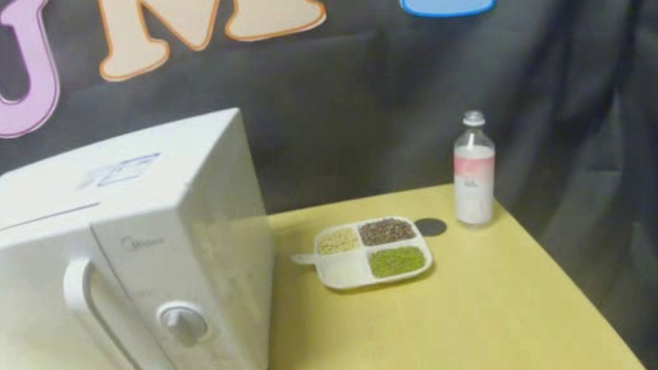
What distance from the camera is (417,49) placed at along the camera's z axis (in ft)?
2.054

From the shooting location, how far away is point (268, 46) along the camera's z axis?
1.976ft

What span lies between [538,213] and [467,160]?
0.351m

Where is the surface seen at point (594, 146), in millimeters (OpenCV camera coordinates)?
(545, -117, 725)

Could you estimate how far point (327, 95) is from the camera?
2.125ft

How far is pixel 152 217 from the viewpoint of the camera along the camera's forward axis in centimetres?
27.3

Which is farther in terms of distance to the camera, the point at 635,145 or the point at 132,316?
the point at 635,145

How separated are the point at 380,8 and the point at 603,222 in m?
0.676

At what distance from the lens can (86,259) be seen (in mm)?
280

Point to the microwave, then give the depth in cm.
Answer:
[100,273], 28.5 cm

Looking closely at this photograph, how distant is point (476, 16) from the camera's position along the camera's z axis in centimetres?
60.4

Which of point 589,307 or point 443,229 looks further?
point 443,229

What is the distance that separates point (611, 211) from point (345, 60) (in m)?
0.659

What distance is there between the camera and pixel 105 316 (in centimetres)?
29.4

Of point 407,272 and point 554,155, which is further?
point 554,155

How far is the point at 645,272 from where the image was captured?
70.4 cm

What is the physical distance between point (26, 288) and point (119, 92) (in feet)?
1.387

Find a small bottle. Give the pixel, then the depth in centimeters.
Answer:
(474, 151), 54.2 centimeters

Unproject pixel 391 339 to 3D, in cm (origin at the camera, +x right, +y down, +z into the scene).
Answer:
(6.7, 18.9, 41.1)
